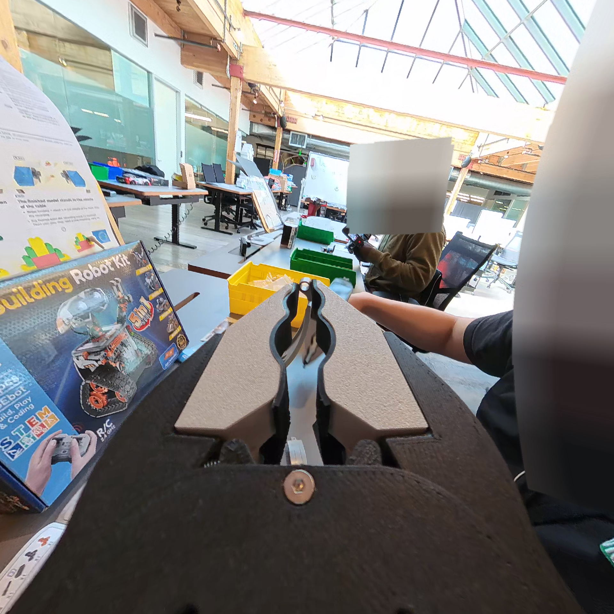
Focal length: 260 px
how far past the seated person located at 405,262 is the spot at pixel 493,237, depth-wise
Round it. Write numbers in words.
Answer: Two hundred forty-four centimetres
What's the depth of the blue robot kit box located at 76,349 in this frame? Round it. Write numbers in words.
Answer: Thirty-two centimetres
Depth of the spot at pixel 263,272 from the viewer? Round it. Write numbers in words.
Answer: Eighty-eight centimetres
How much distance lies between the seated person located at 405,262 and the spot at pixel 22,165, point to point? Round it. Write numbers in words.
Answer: One hundred twenty-six centimetres
